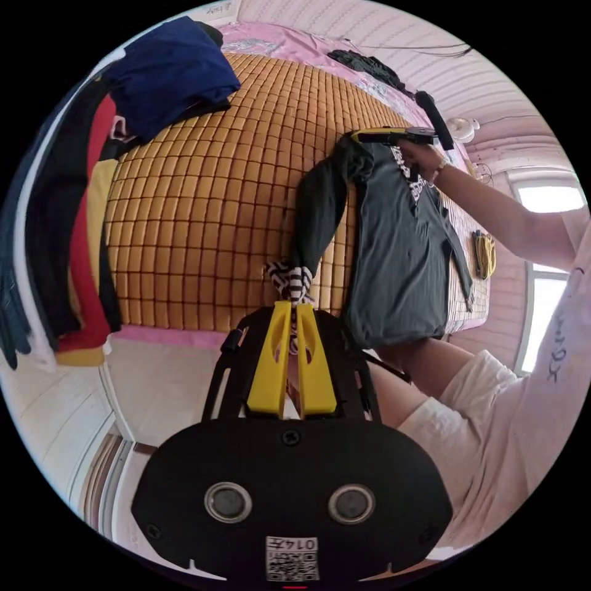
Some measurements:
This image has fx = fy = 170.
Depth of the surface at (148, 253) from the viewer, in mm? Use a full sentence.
The camera sees the surface at (148, 253) at a depth of 208 millimeters.
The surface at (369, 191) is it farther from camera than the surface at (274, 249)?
Yes
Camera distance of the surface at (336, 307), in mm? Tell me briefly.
The scene depth at the surface at (336, 307) is 330 millimeters.
